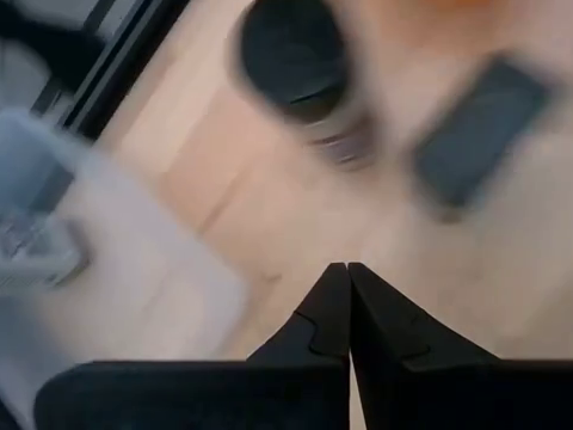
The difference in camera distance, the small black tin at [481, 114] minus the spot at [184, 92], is -6 in.
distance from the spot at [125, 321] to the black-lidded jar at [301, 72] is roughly 9 in
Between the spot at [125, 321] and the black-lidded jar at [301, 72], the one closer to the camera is the black-lidded jar at [301, 72].
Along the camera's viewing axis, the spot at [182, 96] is 11 in out.
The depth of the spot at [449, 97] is 9 in.
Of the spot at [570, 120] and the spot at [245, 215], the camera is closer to the spot at [570, 120].
